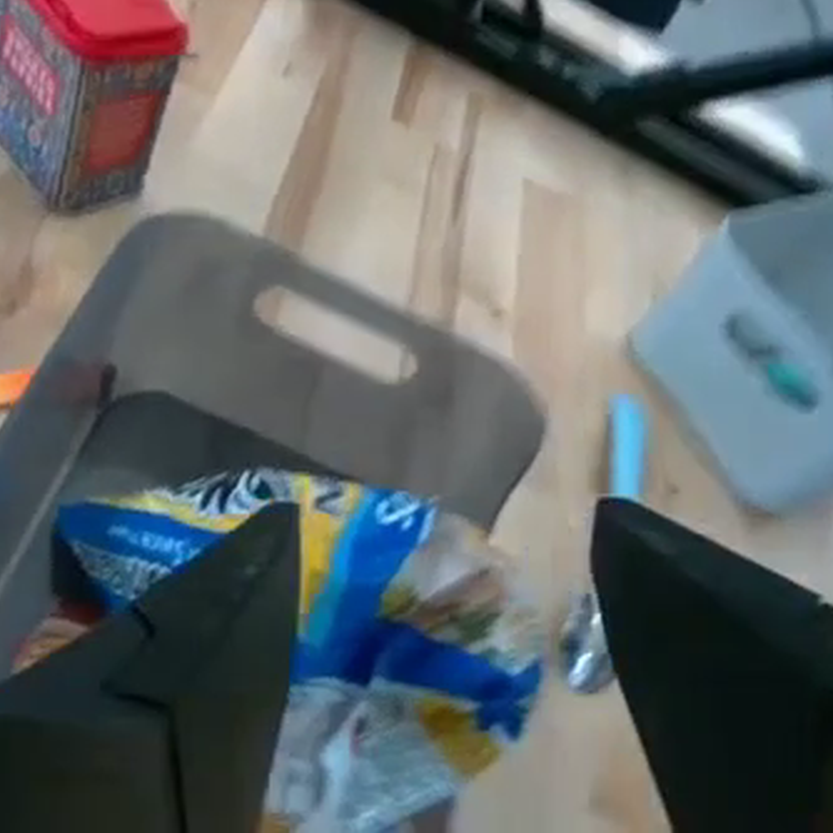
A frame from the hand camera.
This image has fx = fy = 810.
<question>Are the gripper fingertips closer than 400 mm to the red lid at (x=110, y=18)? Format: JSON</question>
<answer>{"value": true}</answer>
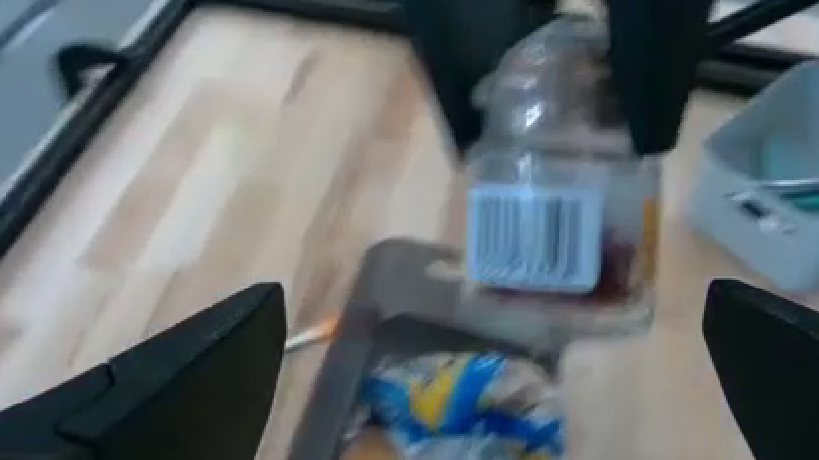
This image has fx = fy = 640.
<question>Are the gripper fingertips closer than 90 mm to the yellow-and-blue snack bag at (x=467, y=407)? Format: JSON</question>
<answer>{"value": false}</answer>
